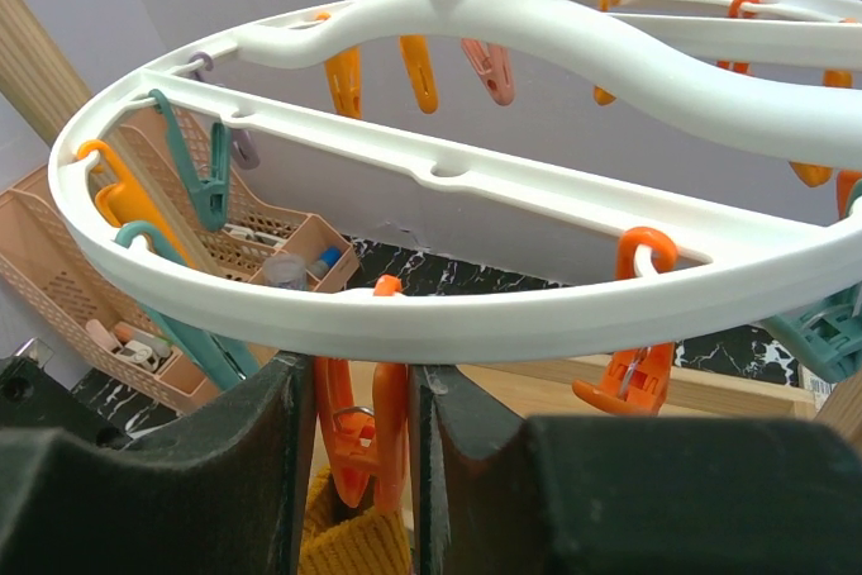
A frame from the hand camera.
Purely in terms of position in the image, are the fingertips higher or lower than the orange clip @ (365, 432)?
Higher.
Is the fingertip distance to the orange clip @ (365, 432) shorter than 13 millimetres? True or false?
False.
